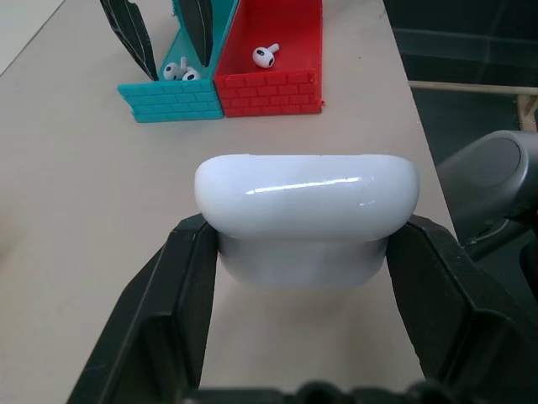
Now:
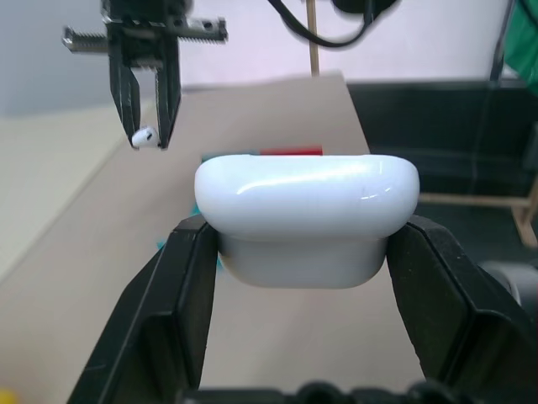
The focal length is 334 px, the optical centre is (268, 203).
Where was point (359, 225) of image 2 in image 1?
moved
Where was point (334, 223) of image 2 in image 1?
moved
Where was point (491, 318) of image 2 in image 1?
on the gripper
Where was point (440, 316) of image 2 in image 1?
on the gripper
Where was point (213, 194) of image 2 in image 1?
moved
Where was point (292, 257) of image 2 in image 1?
moved
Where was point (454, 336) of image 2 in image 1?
on the gripper
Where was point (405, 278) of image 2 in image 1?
on the gripper
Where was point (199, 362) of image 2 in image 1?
on the gripper
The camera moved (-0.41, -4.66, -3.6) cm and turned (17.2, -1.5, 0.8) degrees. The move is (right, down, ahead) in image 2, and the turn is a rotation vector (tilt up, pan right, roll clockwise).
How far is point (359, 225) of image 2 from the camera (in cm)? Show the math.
In image 1: it moved, so can't triangulate
Depth ≈ 7.6 cm
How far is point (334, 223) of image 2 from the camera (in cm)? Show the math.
In image 1: it moved, so can't triangulate
Depth ≈ 7.6 cm
